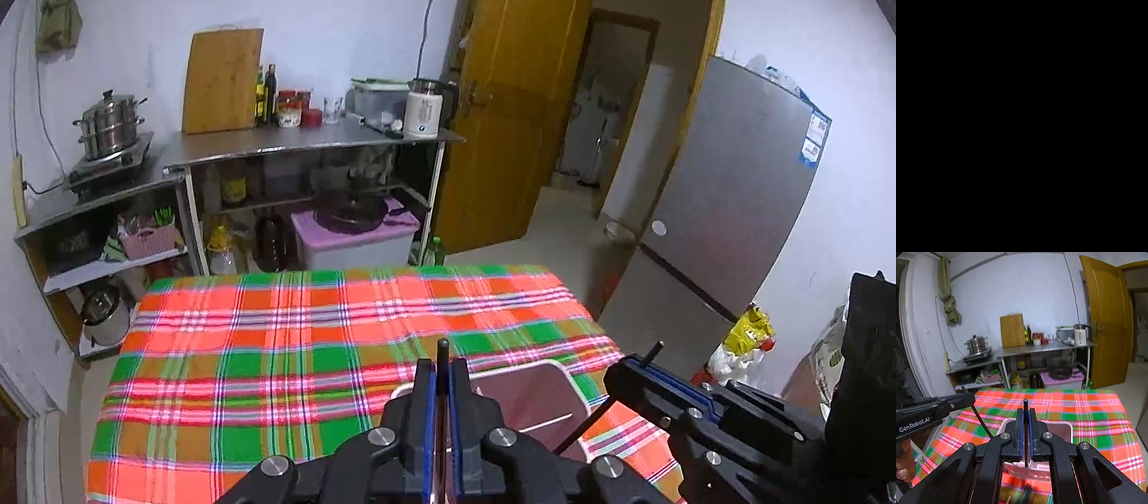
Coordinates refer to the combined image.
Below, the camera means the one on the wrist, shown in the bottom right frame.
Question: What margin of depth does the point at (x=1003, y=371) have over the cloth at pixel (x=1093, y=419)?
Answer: 98.4 cm.

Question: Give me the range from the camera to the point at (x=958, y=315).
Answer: 137.9 cm.

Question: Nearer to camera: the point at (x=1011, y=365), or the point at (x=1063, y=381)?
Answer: The point at (x=1063, y=381).

